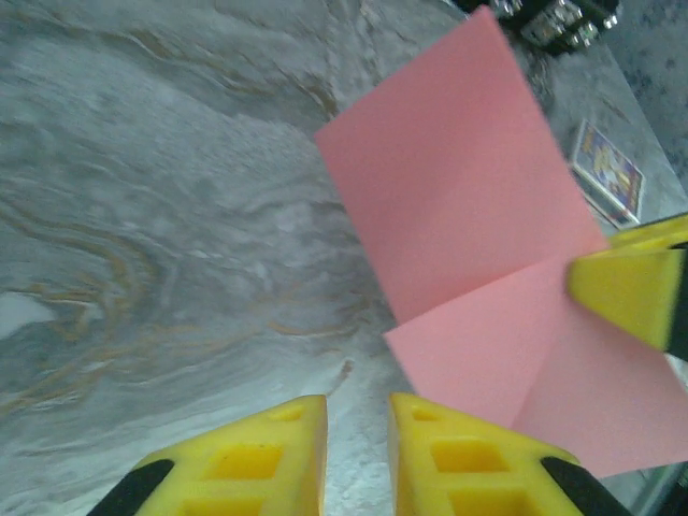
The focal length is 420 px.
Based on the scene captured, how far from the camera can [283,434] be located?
0.07m

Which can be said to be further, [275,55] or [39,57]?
[275,55]

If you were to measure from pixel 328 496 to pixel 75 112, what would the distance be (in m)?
0.22

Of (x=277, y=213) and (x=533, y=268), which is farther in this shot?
(x=277, y=213)

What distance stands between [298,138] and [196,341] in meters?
0.13

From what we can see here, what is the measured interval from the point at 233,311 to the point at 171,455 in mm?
148

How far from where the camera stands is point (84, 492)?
16.6 centimetres

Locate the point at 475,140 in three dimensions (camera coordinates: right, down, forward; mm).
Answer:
(52, -49, 173)

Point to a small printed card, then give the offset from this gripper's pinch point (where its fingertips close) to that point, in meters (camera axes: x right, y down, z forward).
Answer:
[608,171], offset (0.227, -0.112, 0.274)

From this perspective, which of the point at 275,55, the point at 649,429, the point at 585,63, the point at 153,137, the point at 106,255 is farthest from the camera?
the point at 585,63

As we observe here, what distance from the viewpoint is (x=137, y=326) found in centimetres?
19.0

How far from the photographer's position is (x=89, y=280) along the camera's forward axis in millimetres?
186

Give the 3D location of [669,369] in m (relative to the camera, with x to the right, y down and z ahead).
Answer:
(0.123, 0.042, 0.160)

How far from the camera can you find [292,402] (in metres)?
0.09

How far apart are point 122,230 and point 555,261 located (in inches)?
7.56

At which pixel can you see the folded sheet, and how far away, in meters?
[463,182], 0.176 meters

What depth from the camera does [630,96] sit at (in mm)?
460

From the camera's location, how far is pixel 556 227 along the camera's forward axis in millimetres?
167

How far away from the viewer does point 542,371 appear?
0.570ft
